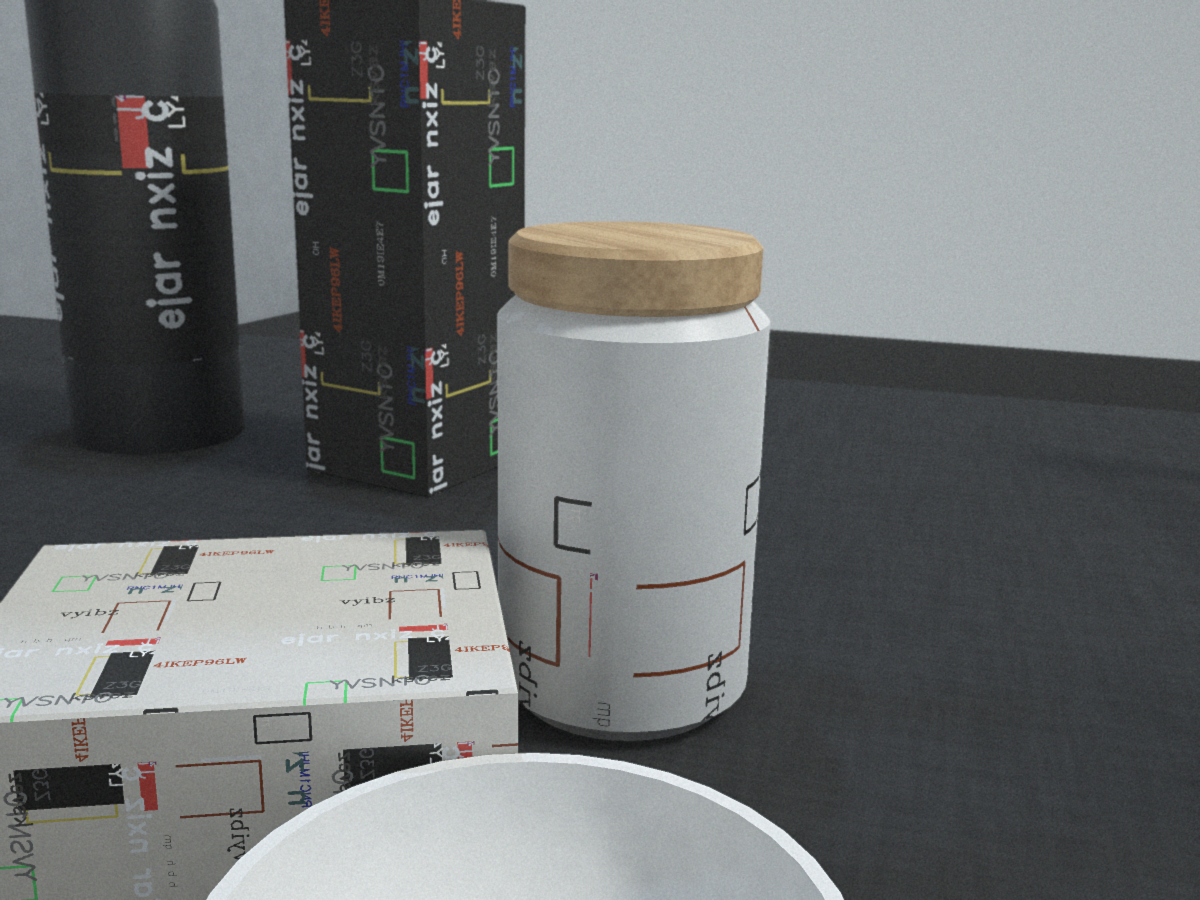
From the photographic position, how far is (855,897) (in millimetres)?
248

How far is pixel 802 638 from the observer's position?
0.36 m

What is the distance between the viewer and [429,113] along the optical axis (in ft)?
1.44

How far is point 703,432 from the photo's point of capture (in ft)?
0.92

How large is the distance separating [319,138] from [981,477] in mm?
308

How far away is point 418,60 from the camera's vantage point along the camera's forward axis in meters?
0.43

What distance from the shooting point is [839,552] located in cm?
43.3

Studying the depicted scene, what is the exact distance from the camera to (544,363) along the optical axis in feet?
0.91

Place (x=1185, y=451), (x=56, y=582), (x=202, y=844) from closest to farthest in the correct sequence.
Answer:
(x=202, y=844) < (x=56, y=582) < (x=1185, y=451)

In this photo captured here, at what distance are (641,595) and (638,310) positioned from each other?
68 millimetres

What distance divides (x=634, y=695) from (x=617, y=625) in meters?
0.02

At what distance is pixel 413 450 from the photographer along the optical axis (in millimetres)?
476

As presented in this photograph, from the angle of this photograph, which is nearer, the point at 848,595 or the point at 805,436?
the point at 848,595

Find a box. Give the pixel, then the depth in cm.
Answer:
(404, 230), 45.2 cm

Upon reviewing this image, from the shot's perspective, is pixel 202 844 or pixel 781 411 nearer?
pixel 202 844

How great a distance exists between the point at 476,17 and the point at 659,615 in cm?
26.8

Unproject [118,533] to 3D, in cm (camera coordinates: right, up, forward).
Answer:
(-17.3, -3.0, 43.4)

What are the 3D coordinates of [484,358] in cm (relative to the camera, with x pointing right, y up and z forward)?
(-4.7, 3.8, 49.6)
